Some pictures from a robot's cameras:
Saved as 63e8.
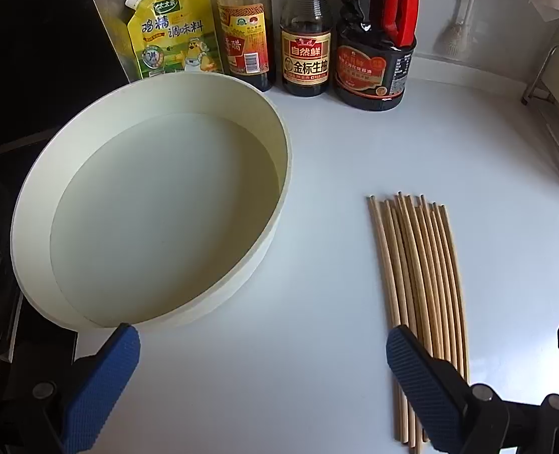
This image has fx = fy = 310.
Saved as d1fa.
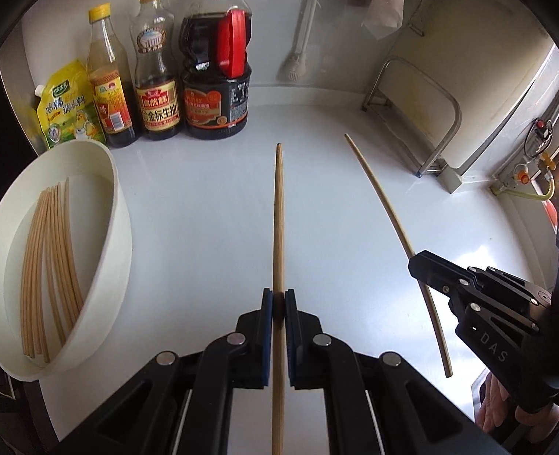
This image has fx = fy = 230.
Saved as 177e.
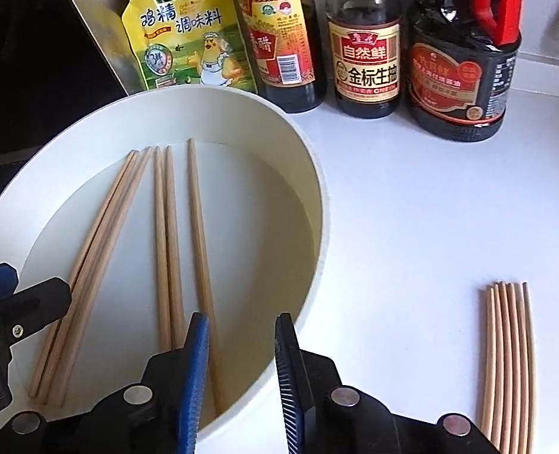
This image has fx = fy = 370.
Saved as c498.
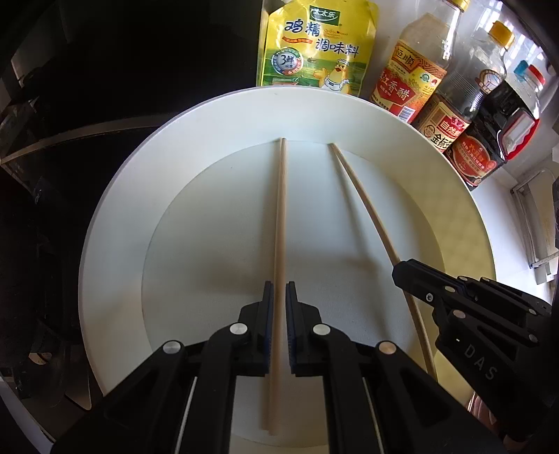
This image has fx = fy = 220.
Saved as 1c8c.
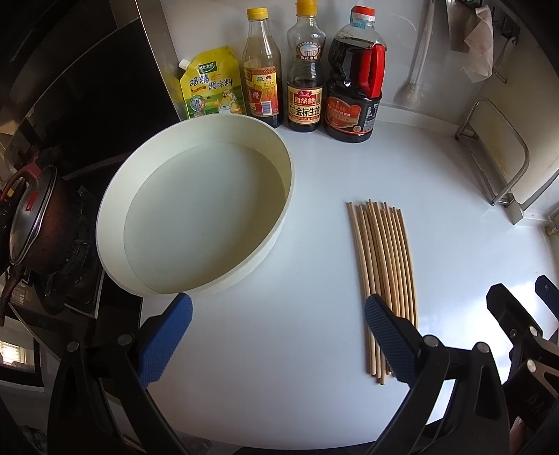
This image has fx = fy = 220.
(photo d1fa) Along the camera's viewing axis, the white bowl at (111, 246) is 14.1 cm out.
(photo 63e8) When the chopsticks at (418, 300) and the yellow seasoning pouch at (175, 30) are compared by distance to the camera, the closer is the chopsticks.
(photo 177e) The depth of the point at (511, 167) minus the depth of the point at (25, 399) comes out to 7.7 cm.
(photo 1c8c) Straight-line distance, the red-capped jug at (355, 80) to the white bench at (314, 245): 27.4 cm.
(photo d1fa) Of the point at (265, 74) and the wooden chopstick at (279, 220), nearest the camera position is the wooden chopstick at (279, 220).
